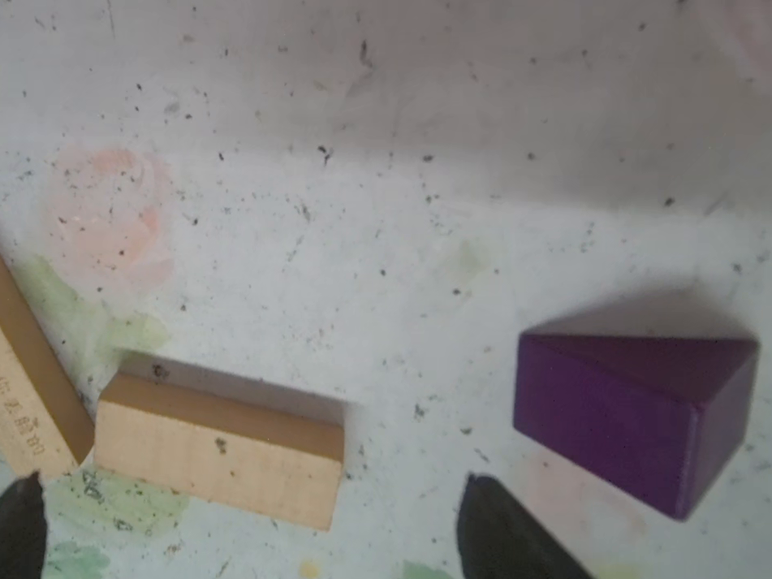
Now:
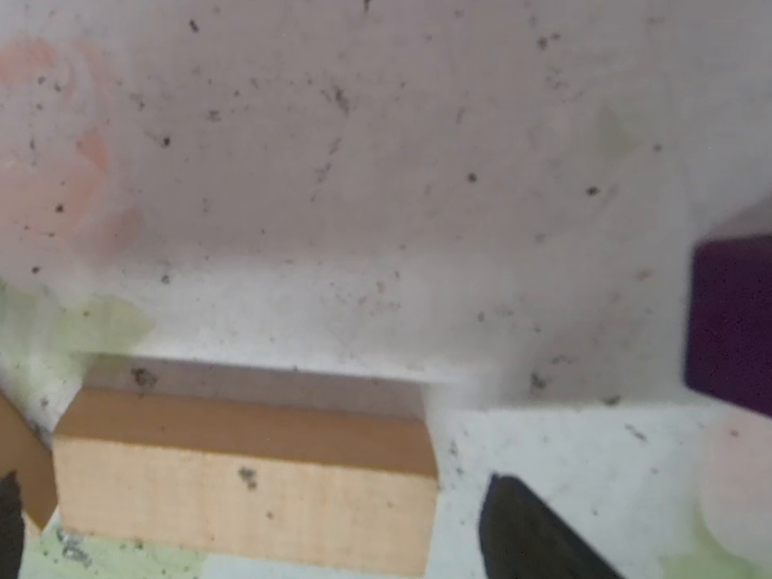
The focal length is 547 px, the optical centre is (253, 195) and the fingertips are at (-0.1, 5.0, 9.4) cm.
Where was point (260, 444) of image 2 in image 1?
[232, 425]
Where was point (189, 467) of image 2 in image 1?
[183, 433]
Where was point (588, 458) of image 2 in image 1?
[450, 469]
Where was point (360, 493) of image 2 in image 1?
[292, 465]
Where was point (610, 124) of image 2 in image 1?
[467, 252]
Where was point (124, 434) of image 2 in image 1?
[144, 406]
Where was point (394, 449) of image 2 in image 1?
[318, 441]
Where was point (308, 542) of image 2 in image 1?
[255, 496]
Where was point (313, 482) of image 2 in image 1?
[262, 454]
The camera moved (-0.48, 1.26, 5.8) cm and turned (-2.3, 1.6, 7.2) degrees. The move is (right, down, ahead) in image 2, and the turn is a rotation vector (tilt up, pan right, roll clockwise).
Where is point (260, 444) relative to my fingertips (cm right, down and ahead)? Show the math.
In image 1: (232, 425)
Lens distortion: small, but non-square pixels can throw off triangulation
Depth ≈ 10.7 cm
Right of the camera ≈ 0.1 cm
Down from the camera ≈ 4.5 cm
Offset = (right, down, depth) − fingertips = (0.1, 4.5, 10.7) − (-0.1, 5.0, 9.4) = (0.2, -0.5, 1.3) cm
Would the fingertips close on that exact spot? maybe
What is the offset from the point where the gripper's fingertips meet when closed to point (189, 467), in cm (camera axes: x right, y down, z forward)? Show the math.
In image 1: (183, 433)
Lens distortion: small, but non-square pixels can throw off triangulation
Depth ≈ 10.6 cm
Right of the camera ≈ -1.2 cm
Down from the camera ≈ 4.9 cm
Offset = (right, down, depth) − fingertips = (-1.2, 4.9, 10.6) − (-0.1, 5.0, 9.4) = (-1.1, -0.1, 1.2) cm
Would the fingertips close on that exact spot? maybe
